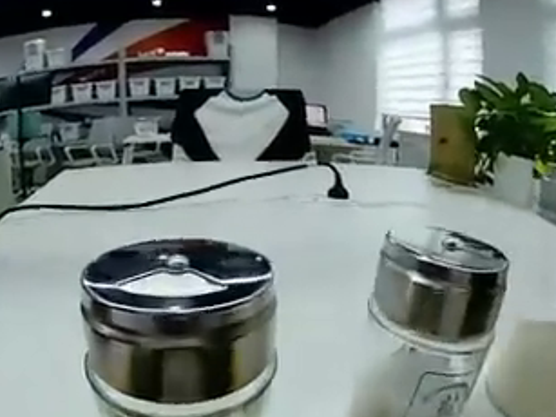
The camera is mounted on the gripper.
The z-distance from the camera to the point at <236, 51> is 16.4 ft.
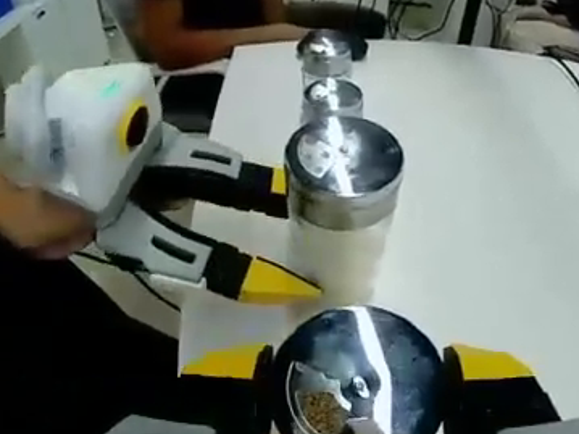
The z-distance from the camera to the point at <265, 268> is 0.6 ft.
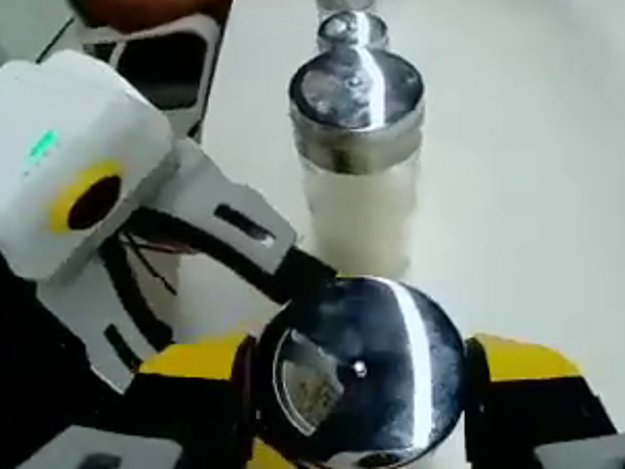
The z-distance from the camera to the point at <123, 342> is 0.5 ft.
